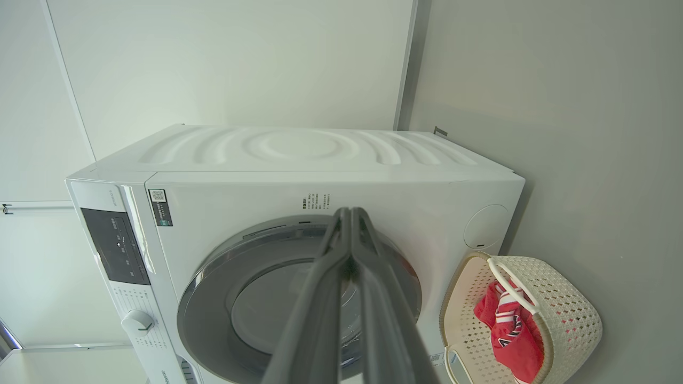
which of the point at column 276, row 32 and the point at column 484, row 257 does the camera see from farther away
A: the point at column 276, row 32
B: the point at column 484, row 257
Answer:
A
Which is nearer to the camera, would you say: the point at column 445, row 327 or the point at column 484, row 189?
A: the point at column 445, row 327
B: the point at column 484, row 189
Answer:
B
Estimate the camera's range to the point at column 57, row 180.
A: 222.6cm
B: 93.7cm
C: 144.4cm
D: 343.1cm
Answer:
B
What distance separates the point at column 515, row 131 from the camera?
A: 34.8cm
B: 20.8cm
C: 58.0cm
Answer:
C
